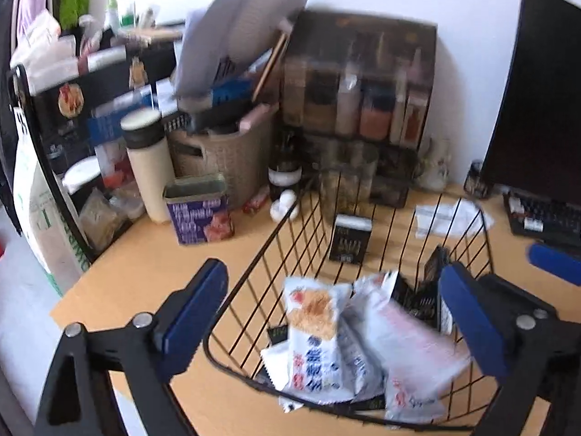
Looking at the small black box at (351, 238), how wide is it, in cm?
About 5 centimeters, judging by the image.
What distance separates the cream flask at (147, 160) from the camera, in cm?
Roughly 34 centimeters from the viewpoint.
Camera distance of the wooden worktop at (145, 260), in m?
Approximately 0.34 meters.
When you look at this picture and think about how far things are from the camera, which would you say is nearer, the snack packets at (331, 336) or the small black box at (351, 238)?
The snack packets is nearer.
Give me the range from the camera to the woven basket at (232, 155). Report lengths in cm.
The camera is 40 centimeters from the woven basket at (232, 155).
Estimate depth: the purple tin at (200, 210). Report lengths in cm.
Maybe 35 centimeters.
